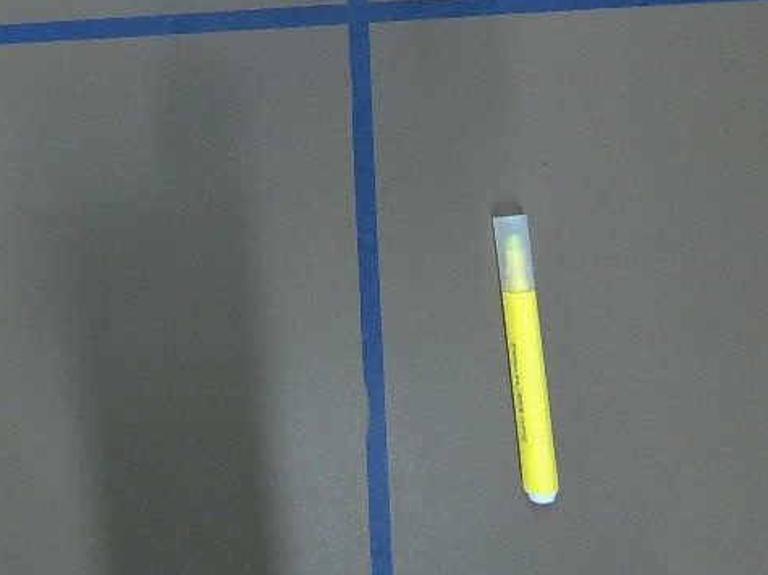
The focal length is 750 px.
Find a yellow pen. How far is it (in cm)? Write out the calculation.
Pixel: (527, 362)
Opposite edges: (509, 215), (542, 504)
Size in pixels = √((542 − 509)² + (504 − 215)²) = 291 px
Real size ≈ 13.7 cm
Depth = focal length × real size / size in pixels = 750 × 13.7 / 291 = 35.3 cm
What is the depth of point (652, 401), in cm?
35.8
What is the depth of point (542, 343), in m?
0.36
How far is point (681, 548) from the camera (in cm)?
35.6
